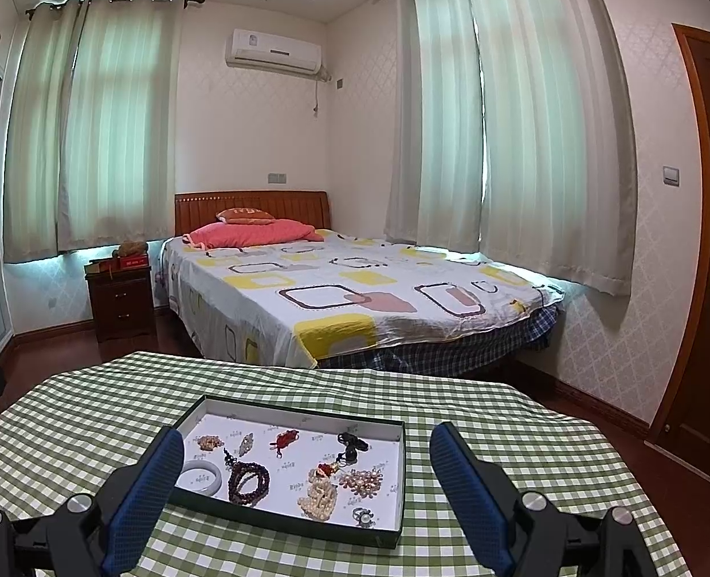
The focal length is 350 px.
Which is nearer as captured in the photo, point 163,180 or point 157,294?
point 163,180

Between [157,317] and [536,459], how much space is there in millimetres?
2551

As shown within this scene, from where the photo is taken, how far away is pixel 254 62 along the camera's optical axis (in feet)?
7.92

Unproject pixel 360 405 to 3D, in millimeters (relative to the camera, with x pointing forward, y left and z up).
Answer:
(568, -12, -195)

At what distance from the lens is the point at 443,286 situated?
4.256 ft

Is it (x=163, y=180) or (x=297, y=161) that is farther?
(x=297, y=161)

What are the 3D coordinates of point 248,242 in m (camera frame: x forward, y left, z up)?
(2.184, 0.676, 0.310)

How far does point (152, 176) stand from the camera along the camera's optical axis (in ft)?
6.92

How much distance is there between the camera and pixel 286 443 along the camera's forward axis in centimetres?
46.0

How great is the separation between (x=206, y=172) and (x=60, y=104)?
1.31 m

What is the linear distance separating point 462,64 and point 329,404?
2.03 metres

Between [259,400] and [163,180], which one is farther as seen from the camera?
[163,180]

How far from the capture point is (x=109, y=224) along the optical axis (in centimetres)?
199.1

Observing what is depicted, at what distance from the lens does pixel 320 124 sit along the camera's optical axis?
2.95 m

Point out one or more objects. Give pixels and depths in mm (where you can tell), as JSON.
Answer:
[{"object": "dark bead strand", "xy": [250, 481]}, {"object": "tray", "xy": [284, 523], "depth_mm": 298}]

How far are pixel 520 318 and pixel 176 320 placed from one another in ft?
7.25

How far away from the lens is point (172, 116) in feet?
6.77

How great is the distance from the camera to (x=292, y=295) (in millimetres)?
991
